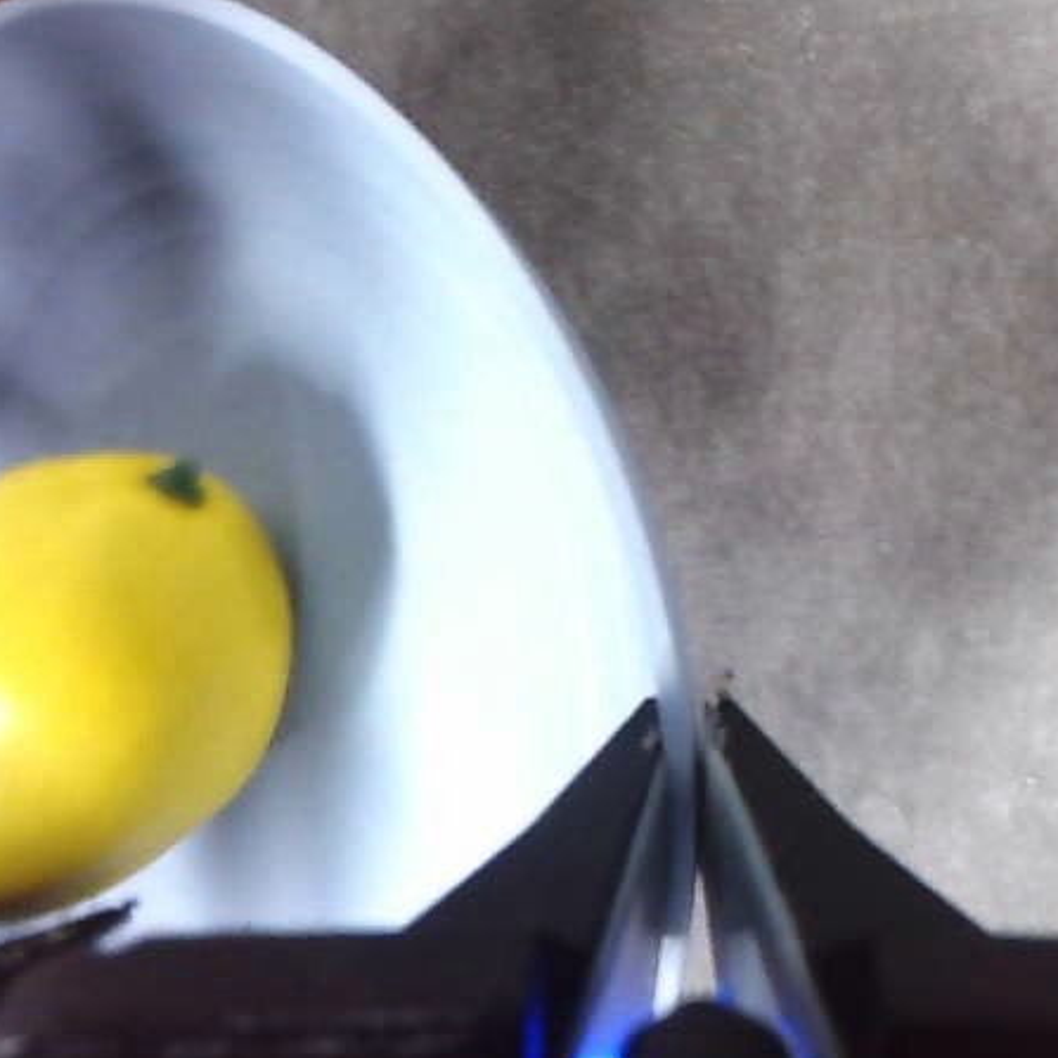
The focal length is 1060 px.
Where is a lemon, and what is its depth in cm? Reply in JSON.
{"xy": [74, 668], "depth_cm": 14.9}
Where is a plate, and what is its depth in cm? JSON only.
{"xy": [455, 547], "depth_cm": 16.6}
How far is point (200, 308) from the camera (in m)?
0.183
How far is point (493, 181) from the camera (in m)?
0.238
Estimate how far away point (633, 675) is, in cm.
14.9
